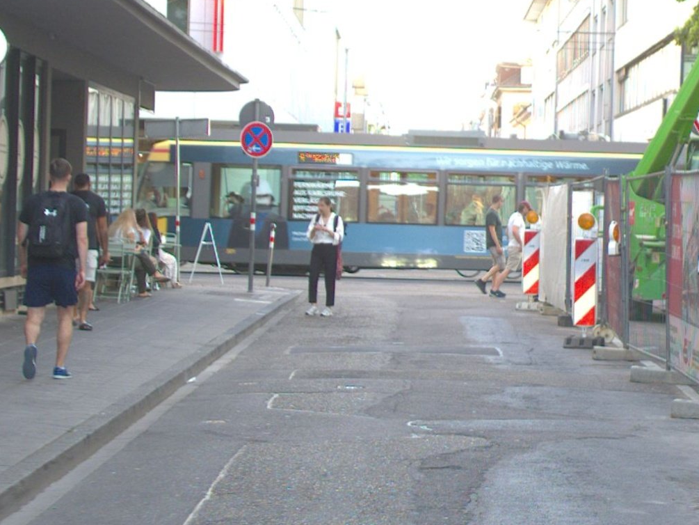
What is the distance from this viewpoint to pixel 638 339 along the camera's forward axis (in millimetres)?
28885

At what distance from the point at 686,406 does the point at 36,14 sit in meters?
11.4

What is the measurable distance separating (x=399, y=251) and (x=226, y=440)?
38.0 m

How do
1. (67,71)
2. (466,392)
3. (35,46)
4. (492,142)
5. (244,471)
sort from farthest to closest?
(492,142), (67,71), (35,46), (466,392), (244,471)

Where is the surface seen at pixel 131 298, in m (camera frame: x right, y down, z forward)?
(-3.04, 0.50, 33.54)

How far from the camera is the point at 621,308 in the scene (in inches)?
1102

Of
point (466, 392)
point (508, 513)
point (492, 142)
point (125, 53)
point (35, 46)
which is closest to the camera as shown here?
point (508, 513)

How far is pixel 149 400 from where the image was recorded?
18.3 meters

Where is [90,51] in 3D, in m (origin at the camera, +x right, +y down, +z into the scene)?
(-3.49, -2.82, 32.32)

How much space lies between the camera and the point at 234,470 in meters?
14.3

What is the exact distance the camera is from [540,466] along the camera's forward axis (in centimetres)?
1466

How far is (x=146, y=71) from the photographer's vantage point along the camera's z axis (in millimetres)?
38180

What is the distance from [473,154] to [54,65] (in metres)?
25.7

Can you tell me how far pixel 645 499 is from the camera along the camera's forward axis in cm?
1292

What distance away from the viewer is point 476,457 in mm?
14892

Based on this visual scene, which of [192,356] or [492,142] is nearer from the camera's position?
[192,356]

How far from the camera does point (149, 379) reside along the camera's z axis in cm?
2023

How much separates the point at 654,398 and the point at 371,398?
2510mm

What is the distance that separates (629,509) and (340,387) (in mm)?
7979

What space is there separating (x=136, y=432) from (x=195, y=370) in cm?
453

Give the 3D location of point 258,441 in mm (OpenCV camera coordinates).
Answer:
(-622, 1211, 16356)

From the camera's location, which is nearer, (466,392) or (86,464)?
(86,464)

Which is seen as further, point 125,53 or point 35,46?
point 125,53
